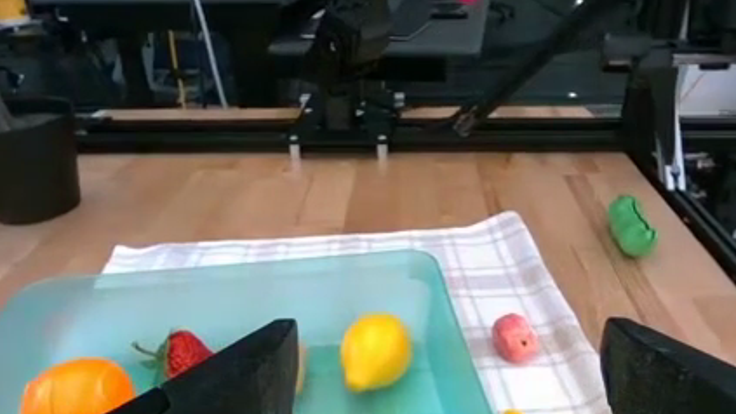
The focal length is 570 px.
Which side of the image is free of the orange at (75,395), left or right? Answer: Right
Which appears later when sweeping across the photo from right to left, the orange at (75,395) or the lemon? Answer: The orange
